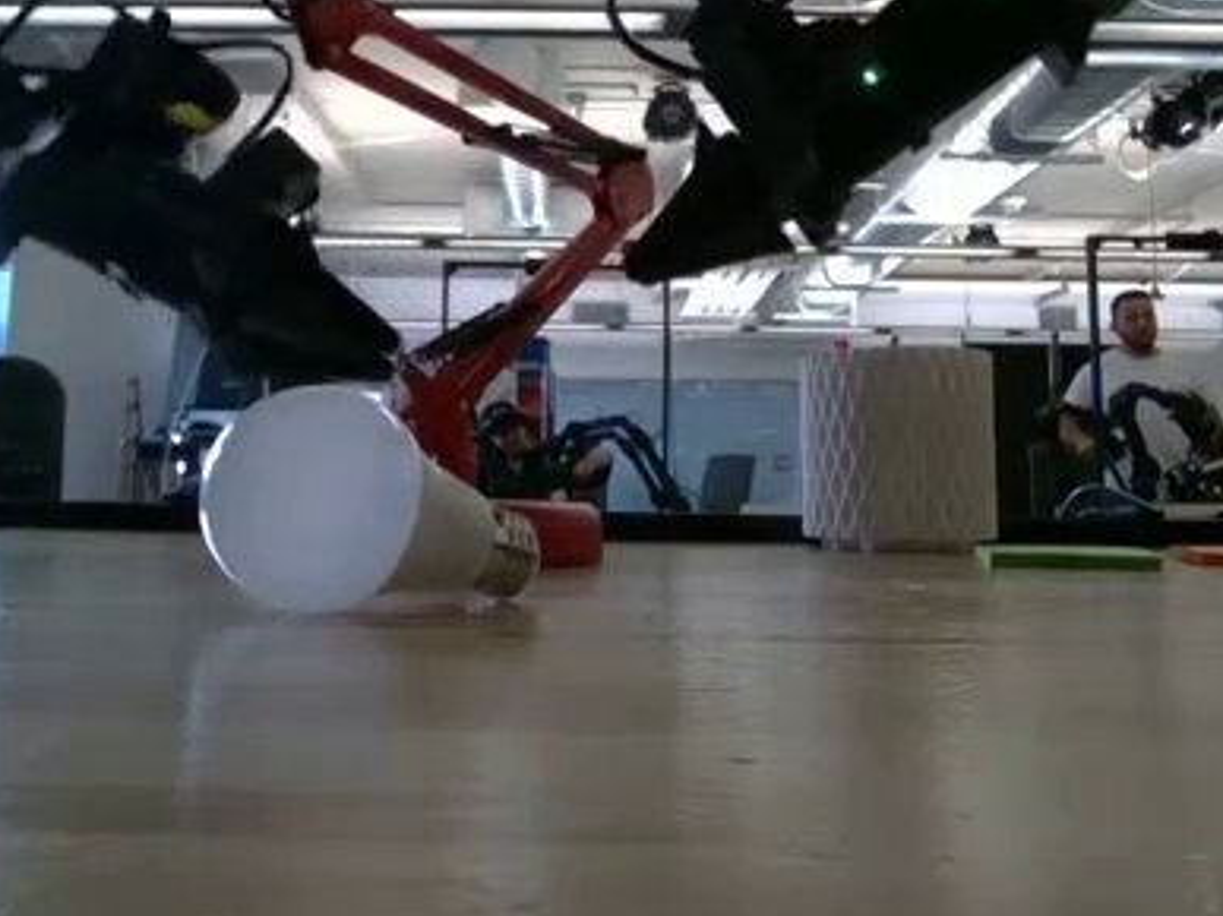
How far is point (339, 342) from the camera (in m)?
0.517
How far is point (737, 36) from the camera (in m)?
0.450
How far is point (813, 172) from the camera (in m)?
0.388
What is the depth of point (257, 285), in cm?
48.8
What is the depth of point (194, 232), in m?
0.451
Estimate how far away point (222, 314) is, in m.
0.552
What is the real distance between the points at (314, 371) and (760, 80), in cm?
29.6
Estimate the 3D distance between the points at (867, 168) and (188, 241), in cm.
30.1
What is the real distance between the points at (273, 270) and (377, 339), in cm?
6.2
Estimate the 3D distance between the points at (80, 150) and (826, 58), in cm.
37.0
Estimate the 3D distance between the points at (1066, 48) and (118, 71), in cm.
45.8
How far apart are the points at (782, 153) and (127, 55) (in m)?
0.366
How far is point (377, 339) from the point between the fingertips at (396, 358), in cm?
2.9
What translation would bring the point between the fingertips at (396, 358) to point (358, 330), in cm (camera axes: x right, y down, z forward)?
-1.4, -1.4, -3.1
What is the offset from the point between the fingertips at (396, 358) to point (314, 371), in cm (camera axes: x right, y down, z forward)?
-4.7, 0.7, 1.3
